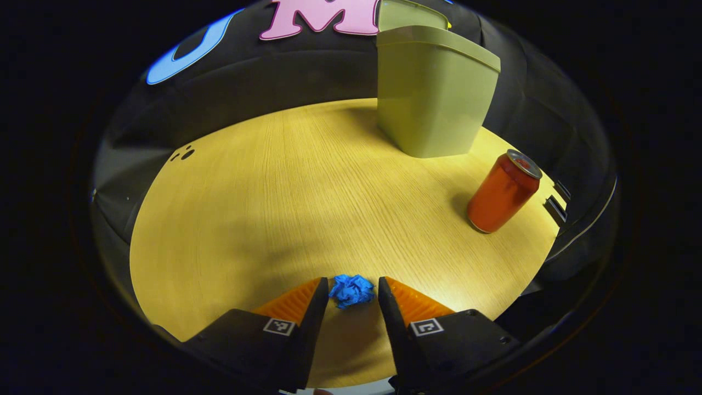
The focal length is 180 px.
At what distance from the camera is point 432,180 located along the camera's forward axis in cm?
23.2

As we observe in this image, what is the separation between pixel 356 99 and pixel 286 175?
45.9cm

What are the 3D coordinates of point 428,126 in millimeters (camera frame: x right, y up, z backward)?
(118, 126, -225)

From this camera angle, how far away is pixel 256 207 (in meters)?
0.20

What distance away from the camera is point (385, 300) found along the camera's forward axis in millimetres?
98

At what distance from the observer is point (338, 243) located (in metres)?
0.17

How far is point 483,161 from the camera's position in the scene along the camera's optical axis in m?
0.27

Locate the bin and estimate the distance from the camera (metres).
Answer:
(435, 94), 0.174 metres

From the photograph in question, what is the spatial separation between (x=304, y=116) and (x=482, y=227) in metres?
0.46

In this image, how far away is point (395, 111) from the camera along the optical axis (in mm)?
262

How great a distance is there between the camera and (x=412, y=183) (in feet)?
0.75

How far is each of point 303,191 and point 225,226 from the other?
11.8cm

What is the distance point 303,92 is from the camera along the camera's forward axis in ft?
1.38

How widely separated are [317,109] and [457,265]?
515 millimetres

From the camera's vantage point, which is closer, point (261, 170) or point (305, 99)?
point (261, 170)

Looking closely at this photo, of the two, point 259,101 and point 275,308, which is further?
point 259,101

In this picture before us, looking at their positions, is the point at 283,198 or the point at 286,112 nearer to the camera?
the point at 283,198

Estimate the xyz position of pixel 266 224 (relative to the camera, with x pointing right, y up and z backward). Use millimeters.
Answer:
(-98, -31, -185)

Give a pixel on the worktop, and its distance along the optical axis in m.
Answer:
(263, 197), 0.212 m
